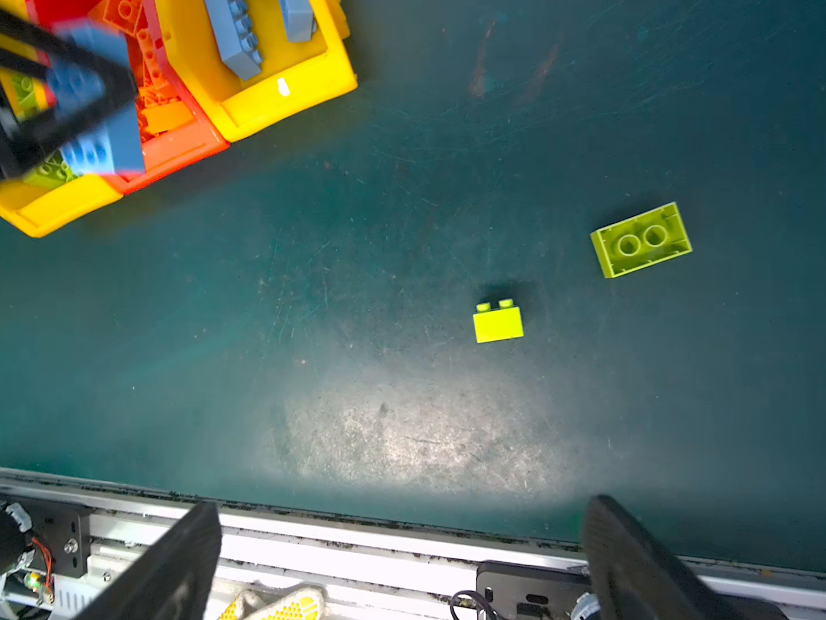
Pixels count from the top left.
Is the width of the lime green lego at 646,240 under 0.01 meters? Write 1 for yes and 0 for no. 0
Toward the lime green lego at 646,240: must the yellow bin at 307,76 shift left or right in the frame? Right.
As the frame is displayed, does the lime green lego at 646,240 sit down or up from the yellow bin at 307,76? Down.
